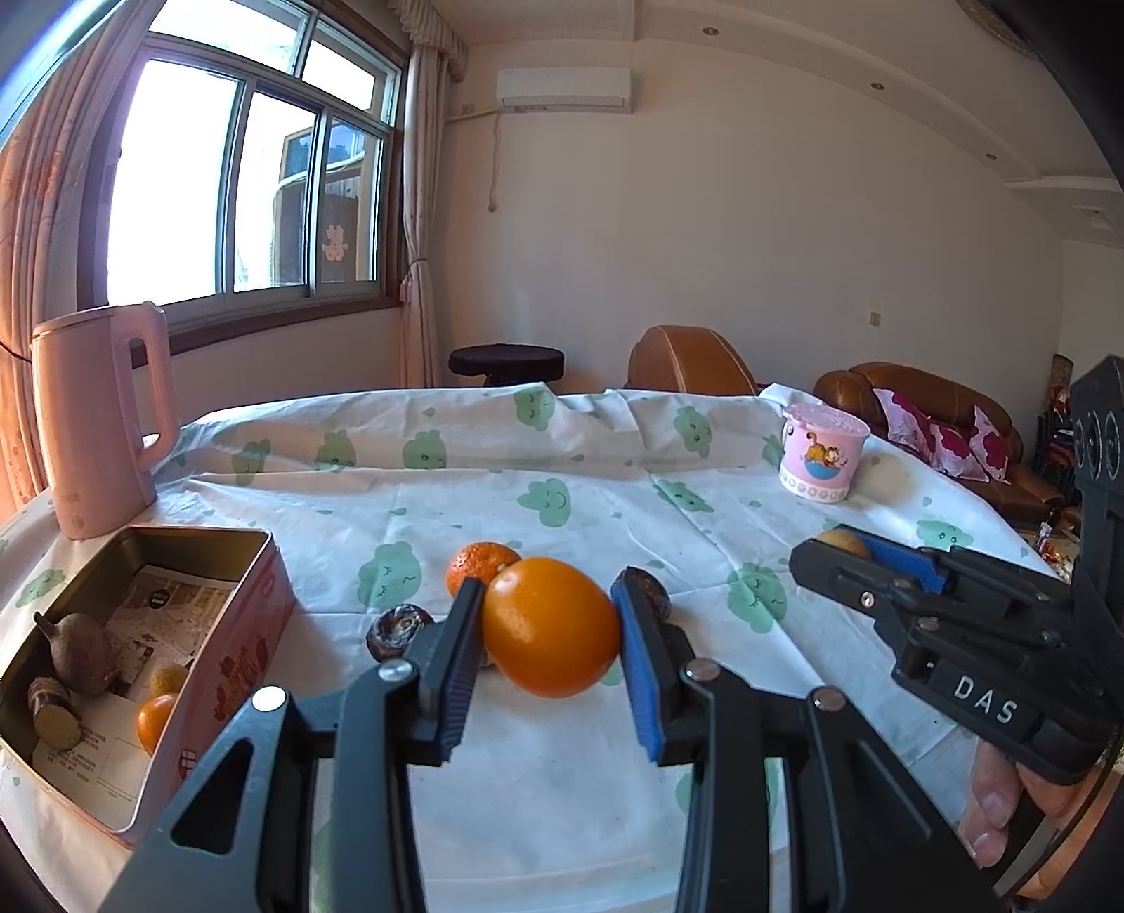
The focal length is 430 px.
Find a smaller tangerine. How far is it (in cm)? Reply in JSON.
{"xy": [482, 559], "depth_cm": 23.1}
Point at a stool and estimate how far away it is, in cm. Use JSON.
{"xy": [505, 362], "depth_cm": 200.8}
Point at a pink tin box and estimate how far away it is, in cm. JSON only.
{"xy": [232, 676], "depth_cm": 14.1}
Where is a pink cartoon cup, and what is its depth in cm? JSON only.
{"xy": [825, 439], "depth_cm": 36.1}
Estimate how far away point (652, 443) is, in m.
0.440
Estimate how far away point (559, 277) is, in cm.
231.4
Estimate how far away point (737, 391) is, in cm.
125.0
